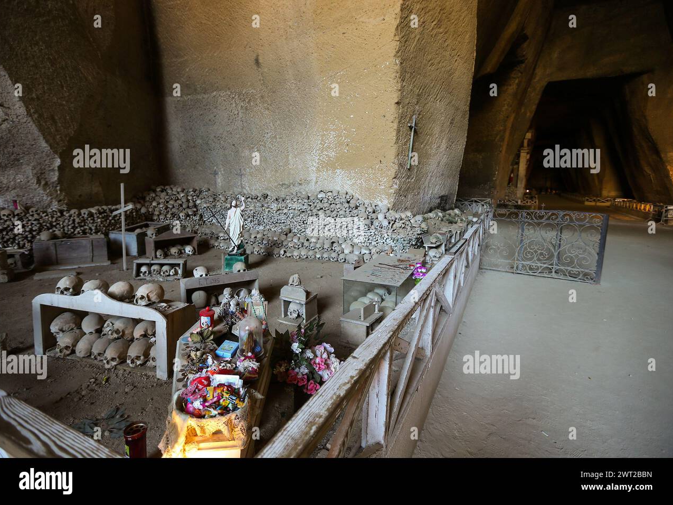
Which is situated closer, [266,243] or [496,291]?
[496,291]

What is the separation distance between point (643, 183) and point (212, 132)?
1973 cm

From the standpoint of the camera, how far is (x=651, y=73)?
1438 cm

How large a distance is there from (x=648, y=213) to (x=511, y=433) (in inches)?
720

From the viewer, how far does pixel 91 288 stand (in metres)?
4.04

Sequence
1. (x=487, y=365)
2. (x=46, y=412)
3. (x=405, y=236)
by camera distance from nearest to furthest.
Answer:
(x=46, y=412), (x=487, y=365), (x=405, y=236)

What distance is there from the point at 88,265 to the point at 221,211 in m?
4.25

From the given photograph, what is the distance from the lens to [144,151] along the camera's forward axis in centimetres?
1170

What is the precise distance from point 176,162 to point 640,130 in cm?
1970

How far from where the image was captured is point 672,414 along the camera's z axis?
3.28 meters

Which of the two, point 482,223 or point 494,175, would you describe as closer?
point 482,223

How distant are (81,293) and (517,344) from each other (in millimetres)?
5572

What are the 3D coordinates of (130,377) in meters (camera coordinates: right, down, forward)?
(-2.30, 1.40, 3.81)

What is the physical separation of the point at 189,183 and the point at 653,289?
43.3ft

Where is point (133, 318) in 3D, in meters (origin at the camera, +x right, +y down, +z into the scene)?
(-2.39, 0.77, 4.02)

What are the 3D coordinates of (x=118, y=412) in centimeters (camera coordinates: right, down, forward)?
(-210, 154, 329)

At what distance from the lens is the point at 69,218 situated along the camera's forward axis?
8.98 m

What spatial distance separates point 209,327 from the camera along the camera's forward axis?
3081 millimetres

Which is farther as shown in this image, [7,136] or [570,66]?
[570,66]

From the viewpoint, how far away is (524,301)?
621 cm

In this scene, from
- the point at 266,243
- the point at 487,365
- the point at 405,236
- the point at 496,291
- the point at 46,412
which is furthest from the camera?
the point at 266,243

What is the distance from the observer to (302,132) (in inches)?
386

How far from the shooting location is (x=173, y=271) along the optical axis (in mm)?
7355
